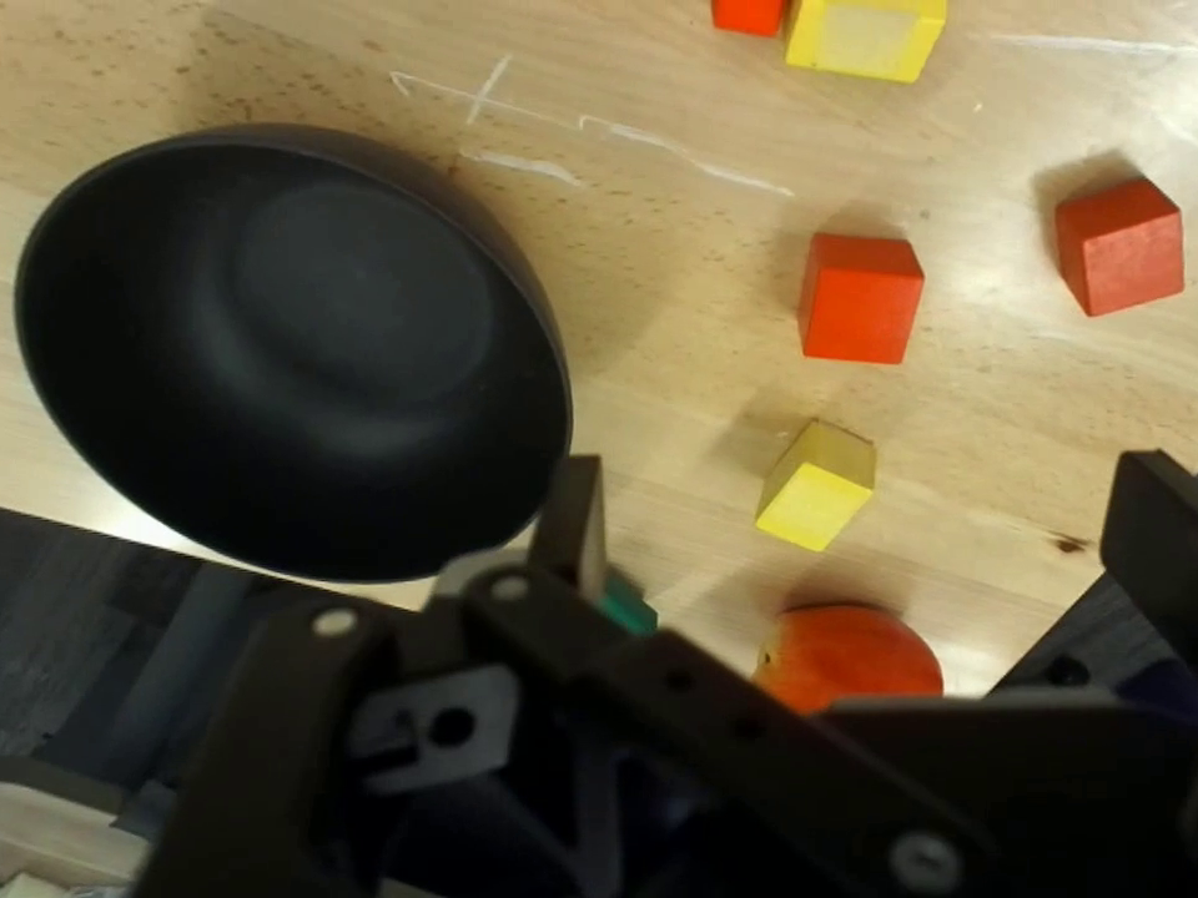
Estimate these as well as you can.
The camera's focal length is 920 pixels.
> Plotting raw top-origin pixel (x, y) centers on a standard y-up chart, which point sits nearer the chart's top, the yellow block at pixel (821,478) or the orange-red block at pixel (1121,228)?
the yellow block
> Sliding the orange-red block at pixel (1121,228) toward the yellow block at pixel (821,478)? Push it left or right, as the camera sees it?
left
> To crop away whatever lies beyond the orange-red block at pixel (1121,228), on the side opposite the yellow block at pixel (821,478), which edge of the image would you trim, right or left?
right
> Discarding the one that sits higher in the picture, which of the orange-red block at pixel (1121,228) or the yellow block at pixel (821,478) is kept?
the yellow block
